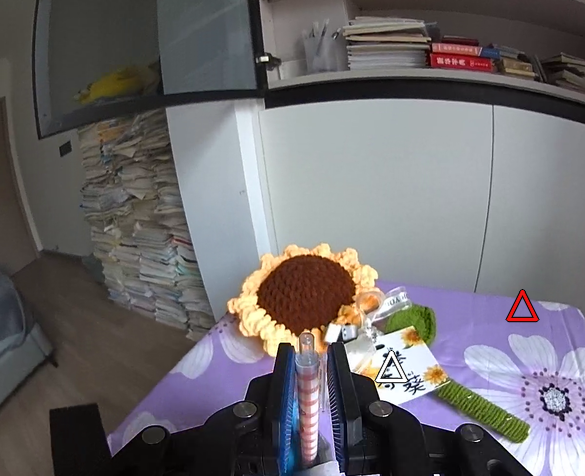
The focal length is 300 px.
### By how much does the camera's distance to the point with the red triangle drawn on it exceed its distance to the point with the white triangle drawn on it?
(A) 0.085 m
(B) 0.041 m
(A) 0.085 m

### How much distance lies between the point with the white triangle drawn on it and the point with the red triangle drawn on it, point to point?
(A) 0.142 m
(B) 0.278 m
(B) 0.278 m

